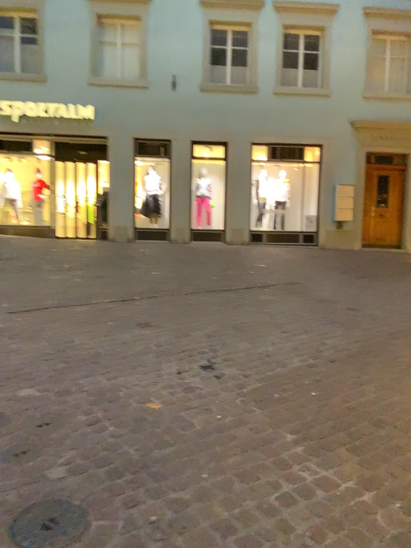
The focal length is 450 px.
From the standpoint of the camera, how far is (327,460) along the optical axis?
2.21m

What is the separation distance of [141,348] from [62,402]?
43.1 inches

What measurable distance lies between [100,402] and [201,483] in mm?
950

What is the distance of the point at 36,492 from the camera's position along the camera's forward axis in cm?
187

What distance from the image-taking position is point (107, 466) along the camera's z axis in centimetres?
207

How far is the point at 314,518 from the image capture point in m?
1.81

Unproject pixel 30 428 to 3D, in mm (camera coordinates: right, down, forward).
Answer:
(-911, 835, 2365)

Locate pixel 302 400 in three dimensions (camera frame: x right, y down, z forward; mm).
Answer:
(615, 837, 2871)

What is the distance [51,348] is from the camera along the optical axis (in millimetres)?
3529

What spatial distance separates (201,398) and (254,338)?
4.55 ft

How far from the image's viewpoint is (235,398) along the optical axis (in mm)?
2873

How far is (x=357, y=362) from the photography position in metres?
3.55

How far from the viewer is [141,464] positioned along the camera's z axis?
2.11 meters

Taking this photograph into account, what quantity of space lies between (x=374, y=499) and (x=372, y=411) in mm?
868

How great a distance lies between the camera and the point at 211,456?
2213 millimetres

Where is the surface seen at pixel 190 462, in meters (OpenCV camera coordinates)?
(-0.07, 0.92, 2.14)

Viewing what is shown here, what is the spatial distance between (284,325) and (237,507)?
9.31 feet
